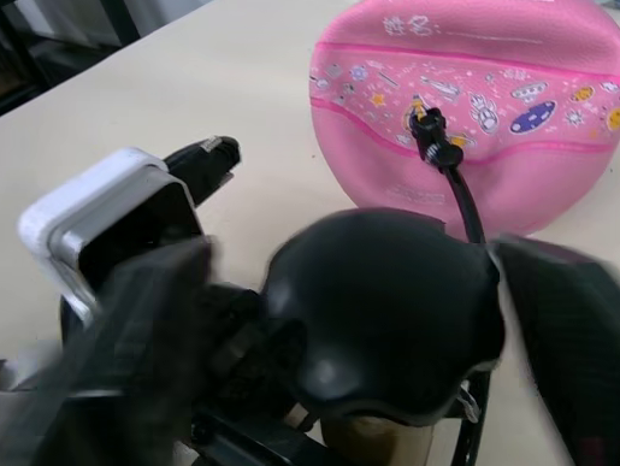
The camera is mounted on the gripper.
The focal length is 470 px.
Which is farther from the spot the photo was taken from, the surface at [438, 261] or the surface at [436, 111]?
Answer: The surface at [436, 111]
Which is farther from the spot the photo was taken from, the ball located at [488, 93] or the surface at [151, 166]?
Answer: The ball located at [488, 93]
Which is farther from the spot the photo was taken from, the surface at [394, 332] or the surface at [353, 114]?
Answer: The surface at [353, 114]
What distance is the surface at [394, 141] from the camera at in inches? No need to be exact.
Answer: 10 inches
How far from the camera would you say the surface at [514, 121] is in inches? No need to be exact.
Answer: 10 inches
